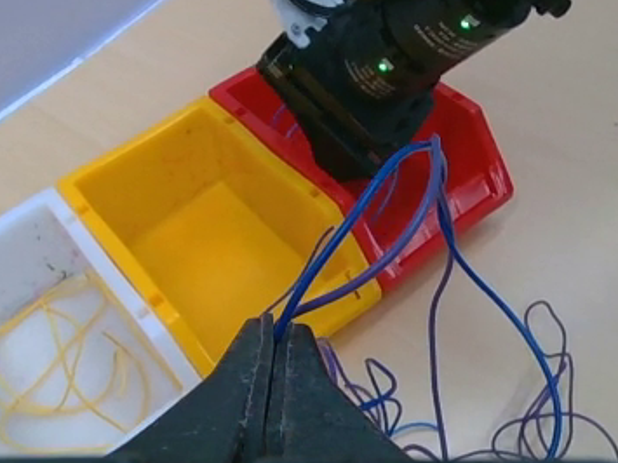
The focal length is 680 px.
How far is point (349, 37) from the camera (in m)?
0.357
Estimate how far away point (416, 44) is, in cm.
33.3
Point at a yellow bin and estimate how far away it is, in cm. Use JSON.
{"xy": [209, 223], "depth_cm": 50.1}
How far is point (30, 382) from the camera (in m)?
0.438
